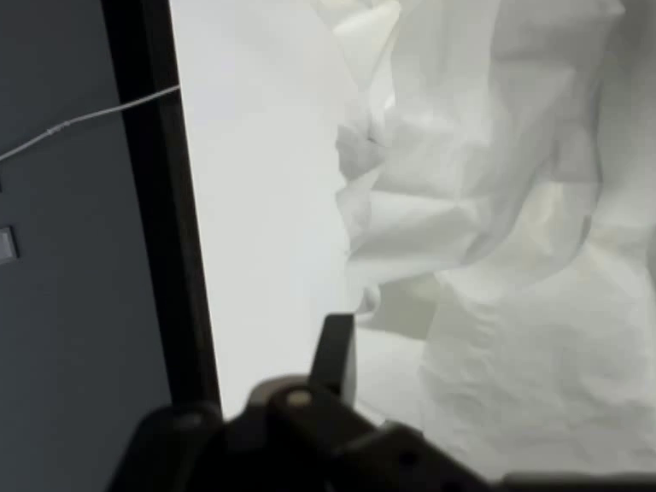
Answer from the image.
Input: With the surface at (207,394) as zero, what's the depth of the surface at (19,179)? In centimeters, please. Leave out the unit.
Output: -38.3
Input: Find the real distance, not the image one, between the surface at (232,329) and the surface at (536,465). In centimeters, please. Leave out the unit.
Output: 21.4
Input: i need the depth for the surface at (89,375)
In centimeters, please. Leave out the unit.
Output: 141.7
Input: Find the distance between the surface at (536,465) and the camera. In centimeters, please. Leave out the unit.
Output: 21.7
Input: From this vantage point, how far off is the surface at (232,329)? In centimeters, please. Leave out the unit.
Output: 38.4
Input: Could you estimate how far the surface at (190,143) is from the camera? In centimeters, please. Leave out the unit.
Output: 37.5
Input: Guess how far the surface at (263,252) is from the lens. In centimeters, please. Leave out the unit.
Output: 35.4
